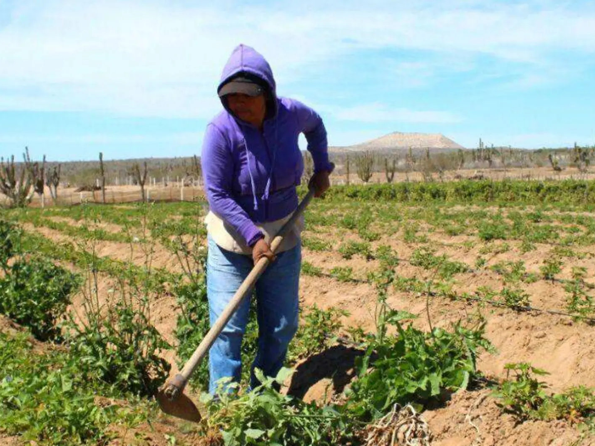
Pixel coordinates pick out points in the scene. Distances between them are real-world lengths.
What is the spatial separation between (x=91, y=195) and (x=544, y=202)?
35562 millimetres

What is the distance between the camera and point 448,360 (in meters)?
3.29

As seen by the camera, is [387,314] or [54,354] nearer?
[387,314]

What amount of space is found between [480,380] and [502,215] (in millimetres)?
12052

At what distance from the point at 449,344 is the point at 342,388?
783 millimetres

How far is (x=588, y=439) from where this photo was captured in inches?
110

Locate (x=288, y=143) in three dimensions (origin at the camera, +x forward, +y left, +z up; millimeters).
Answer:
(3436, 49, 431)

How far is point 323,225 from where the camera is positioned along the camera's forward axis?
44.2 feet

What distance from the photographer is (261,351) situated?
3676 mm

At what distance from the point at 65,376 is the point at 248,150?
1.59m

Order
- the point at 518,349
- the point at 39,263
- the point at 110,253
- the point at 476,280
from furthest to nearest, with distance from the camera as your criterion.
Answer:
the point at 110,253 > the point at 476,280 > the point at 39,263 > the point at 518,349

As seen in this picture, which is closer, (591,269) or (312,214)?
(591,269)

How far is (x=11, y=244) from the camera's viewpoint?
26.0 ft

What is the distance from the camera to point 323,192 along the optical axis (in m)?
3.94

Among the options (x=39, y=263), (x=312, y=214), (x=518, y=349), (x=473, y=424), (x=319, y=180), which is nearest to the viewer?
(x=473, y=424)

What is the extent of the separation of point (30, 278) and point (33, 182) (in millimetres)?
34253

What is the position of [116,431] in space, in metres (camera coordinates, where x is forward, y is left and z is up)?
(3.00, 0.85, -0.98)

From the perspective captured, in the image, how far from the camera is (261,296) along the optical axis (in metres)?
3.58

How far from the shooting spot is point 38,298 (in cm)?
557

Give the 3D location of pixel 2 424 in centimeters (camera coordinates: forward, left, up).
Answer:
(302, 139, -95)

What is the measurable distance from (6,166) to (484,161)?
147 feet

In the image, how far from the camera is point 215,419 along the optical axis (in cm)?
287

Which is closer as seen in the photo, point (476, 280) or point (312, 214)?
point (476, 280)
